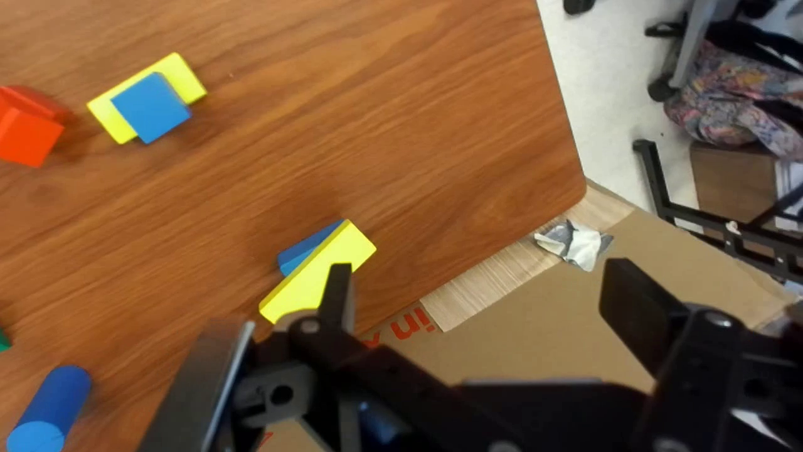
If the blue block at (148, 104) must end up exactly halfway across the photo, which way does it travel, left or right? right
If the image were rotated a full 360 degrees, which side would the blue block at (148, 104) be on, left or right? left
